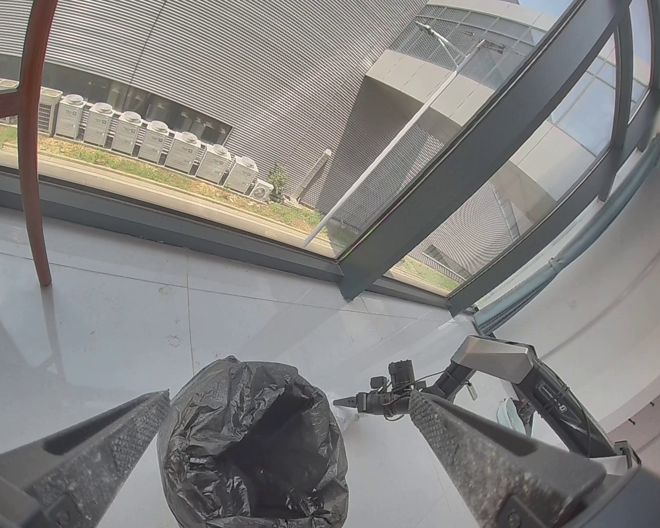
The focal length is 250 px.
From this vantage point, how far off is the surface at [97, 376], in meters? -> 0.30 meters
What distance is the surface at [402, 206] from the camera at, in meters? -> 0.94 meters
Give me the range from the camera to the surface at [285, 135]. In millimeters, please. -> 607 millimeters
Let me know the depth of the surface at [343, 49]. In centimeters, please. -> 49 centimeters
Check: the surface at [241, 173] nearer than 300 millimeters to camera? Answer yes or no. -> no
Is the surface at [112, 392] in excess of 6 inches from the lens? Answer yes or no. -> yes
